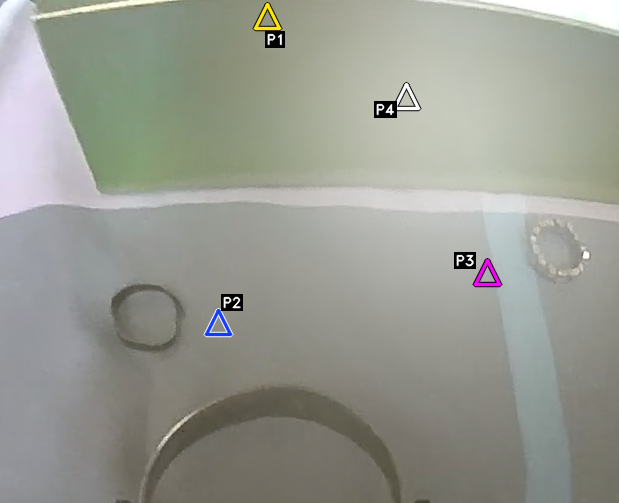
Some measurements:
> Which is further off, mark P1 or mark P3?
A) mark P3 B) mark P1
A
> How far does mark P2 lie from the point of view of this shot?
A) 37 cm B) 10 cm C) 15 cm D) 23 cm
C
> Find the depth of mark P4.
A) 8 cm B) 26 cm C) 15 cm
C
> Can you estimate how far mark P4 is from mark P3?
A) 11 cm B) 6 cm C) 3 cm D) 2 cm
B
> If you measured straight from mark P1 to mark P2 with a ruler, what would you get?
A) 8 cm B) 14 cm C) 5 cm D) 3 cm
A
